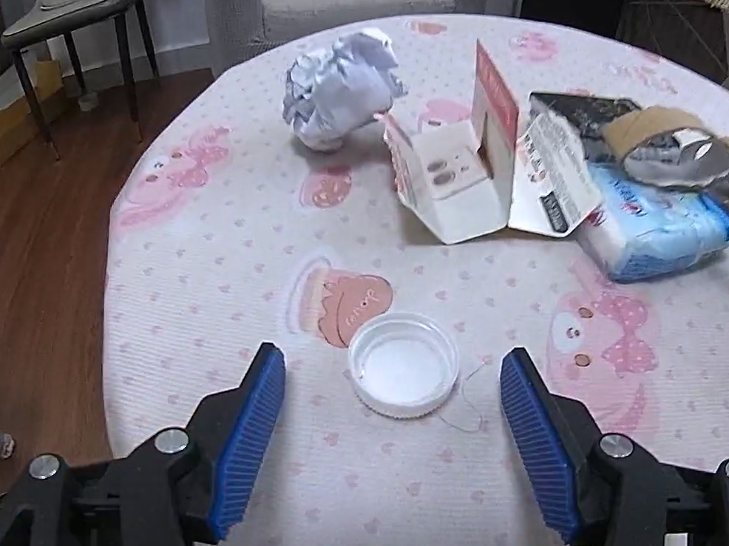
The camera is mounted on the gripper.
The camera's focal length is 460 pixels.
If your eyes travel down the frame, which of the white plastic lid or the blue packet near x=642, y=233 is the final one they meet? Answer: The white plastic lid
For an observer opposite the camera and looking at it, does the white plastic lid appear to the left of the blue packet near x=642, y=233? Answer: No
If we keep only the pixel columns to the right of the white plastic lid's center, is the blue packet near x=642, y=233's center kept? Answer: Yes
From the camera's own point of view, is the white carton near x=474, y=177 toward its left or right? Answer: Right
